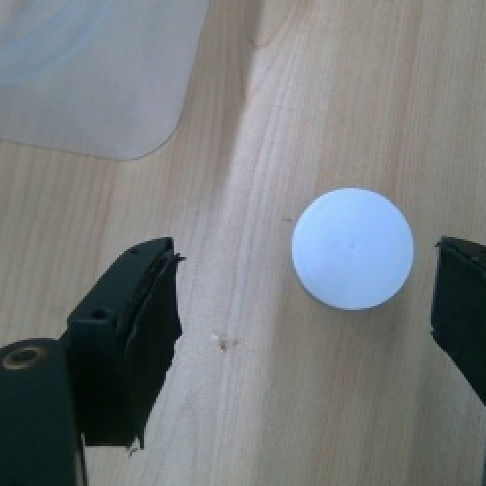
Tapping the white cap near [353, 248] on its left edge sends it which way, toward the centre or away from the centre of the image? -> away from the centre
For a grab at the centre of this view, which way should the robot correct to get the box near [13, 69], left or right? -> left
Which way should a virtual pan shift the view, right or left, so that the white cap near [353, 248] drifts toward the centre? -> right
